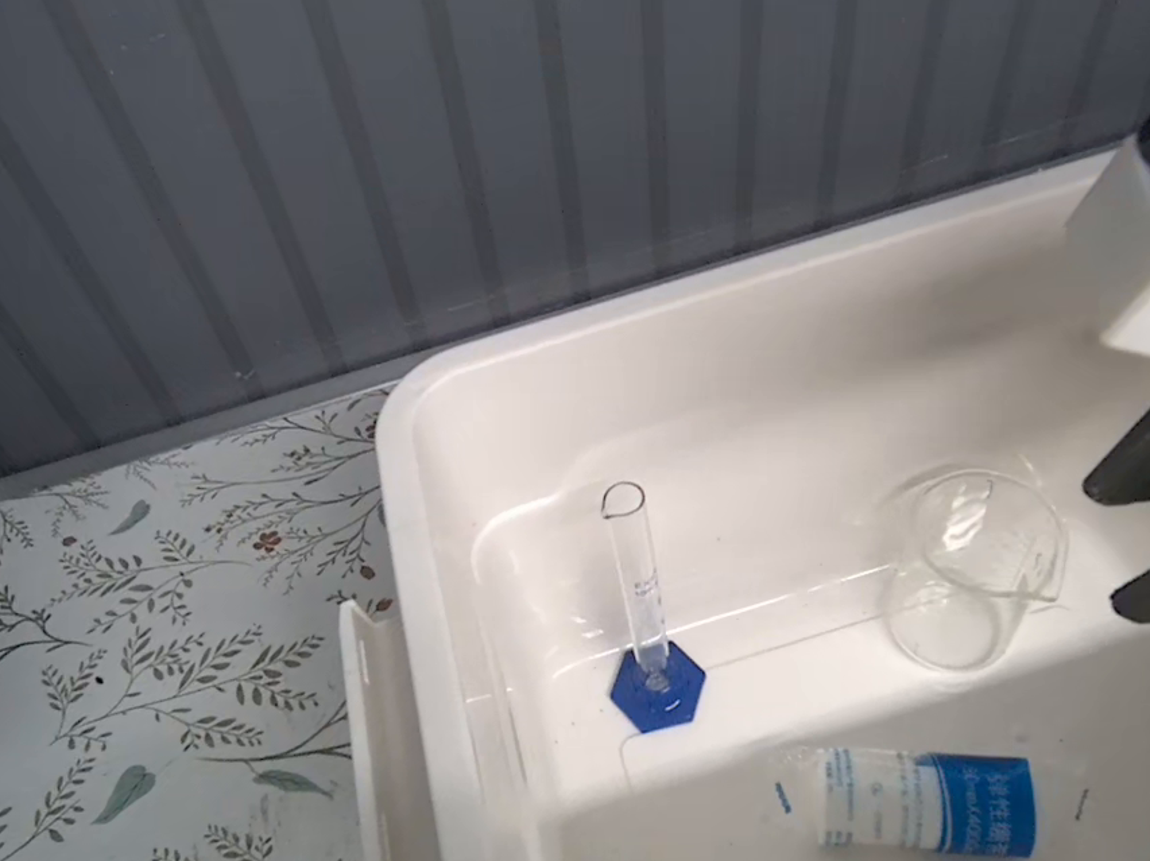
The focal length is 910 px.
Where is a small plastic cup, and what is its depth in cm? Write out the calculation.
Location: (983, 536)
Edge pixels: (960, 671), (990, 471)
Span in the image = √((990 - 960)² + (671 - 471)²) = 202 px
Physical span ≈ 8.7 cm
Distance from the camera = focal length × physical span / span in the image = 910 × 8.7 / 202 = 39.2 cm
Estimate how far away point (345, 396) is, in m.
0.580
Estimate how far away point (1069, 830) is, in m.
0.360
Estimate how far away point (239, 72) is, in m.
0.461
